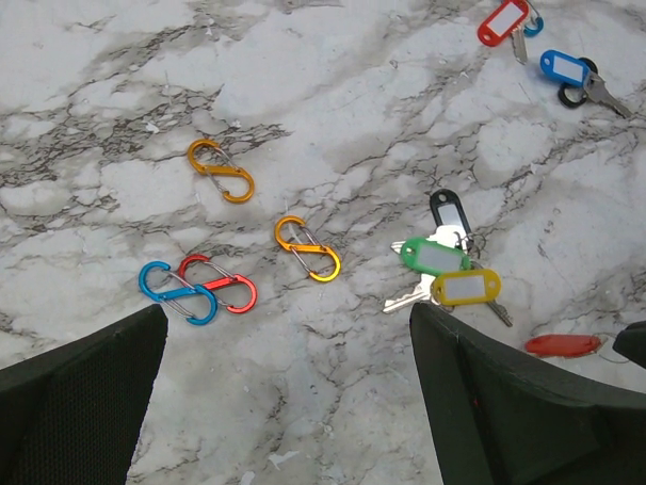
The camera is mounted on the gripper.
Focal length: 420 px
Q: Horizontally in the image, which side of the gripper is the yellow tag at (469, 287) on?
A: right
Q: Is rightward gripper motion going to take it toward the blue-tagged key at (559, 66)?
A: yes
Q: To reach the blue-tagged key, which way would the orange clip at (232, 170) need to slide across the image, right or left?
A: right
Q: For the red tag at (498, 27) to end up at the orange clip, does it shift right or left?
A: left
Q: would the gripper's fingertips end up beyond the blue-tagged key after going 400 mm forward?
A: yes
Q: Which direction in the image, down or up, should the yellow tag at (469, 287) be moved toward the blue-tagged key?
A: up
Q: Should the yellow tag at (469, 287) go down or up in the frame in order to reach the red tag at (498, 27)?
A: up
